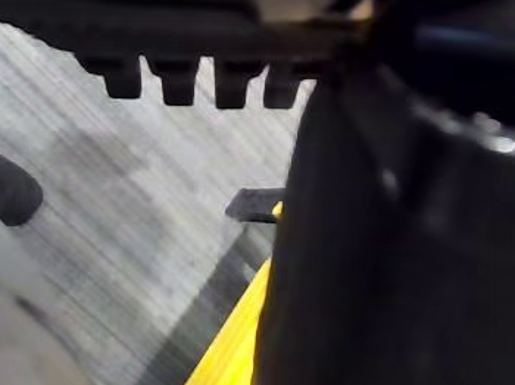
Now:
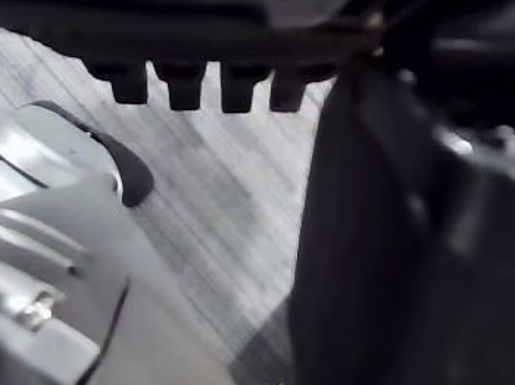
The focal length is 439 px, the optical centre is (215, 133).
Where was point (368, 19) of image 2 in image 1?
on the gripper
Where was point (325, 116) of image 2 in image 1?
on the gripper
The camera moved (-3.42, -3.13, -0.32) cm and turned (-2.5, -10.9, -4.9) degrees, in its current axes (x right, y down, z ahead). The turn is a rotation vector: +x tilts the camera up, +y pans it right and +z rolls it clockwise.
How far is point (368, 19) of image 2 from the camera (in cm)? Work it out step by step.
In image 1: it moves with the camera, so can't triangulate
Depth ≈ 6.2 cm
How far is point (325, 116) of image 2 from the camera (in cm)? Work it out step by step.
In image 1: it moves with the camera, so can't triangulate
Depth ≈ 6.6 cm
